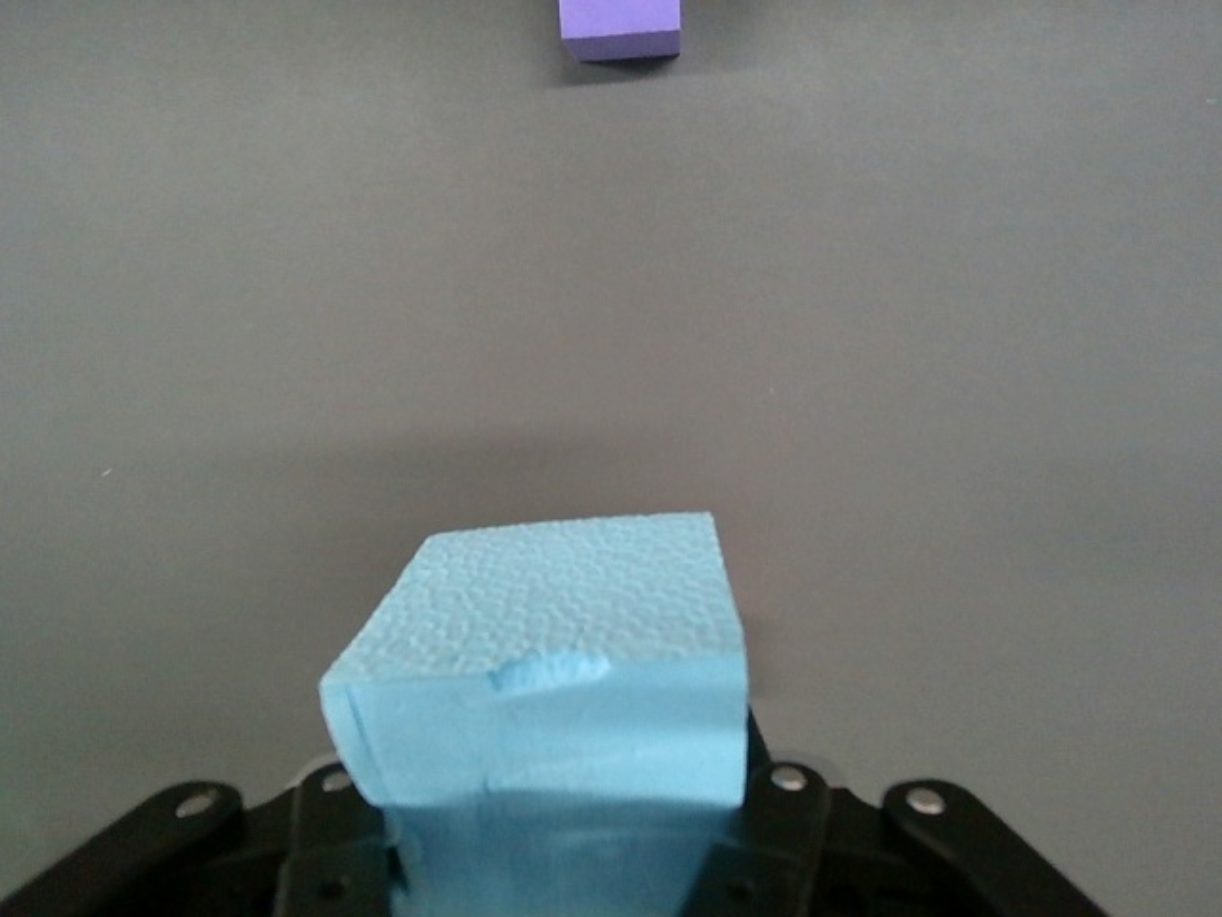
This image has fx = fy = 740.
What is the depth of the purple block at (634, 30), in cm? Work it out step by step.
Physical size ≈ 5.9 cm
Edge pixels: (562, 30), (678, 30)
Size in pixels = 678 - 562 = 116 px
Distance from the camera = focal length × physical size / size in pixels = 740 × 5.9 / 116 = 37.6 cm
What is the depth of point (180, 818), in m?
0.11
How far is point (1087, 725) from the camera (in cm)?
53.6
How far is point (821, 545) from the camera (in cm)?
51.1
